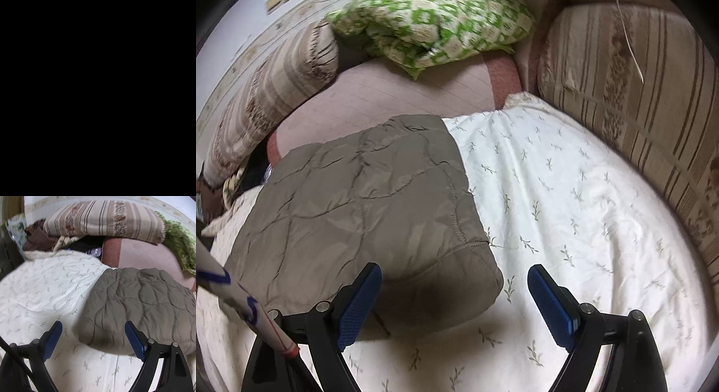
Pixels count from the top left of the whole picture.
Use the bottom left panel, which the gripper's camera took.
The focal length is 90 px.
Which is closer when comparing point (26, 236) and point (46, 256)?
point (46, 256)

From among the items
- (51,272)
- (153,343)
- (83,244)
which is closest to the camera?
(153,343)

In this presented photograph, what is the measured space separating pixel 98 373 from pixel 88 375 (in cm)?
2.2

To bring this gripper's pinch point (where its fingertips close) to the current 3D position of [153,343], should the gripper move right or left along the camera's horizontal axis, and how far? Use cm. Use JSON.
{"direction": "right", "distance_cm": 5.6}

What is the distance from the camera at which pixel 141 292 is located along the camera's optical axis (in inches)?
9.08

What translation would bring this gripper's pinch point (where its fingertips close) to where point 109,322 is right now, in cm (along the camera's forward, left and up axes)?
(4.7, -2.8, -1.6)

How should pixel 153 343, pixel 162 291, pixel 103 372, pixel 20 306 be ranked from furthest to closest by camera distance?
1. pixel 20 306
2. pixel 162 291
3. pixel 103 372
4. pixel 153 343

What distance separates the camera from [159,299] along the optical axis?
0.664 ft

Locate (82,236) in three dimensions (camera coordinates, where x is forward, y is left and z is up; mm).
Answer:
(506, 93, 371)

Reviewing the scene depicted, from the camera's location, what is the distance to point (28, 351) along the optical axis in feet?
0.157

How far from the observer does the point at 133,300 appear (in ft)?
0.715

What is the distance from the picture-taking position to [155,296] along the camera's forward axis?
21.5cm

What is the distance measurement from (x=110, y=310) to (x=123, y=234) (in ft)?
1.472

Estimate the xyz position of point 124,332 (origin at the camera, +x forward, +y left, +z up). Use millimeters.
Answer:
(161, -51, -73)

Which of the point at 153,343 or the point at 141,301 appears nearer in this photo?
the point at 153,343

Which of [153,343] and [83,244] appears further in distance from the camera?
[83,244]

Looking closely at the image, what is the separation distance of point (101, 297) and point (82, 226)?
437 millimetres

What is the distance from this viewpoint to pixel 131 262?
18.87 inches

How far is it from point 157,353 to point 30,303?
375mm

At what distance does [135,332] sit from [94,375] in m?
0.179

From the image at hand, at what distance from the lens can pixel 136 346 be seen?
72 mm

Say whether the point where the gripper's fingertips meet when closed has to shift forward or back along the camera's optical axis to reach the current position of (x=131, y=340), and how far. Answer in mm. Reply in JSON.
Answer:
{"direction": "back", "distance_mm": 44}

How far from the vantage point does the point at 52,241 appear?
436 millimetres

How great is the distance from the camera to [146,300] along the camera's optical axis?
0.690 ft

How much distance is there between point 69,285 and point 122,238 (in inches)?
15.54

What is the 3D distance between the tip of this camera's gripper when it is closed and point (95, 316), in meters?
0.057

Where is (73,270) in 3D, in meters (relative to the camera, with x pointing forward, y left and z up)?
(0.424, 0.115, 0.110)
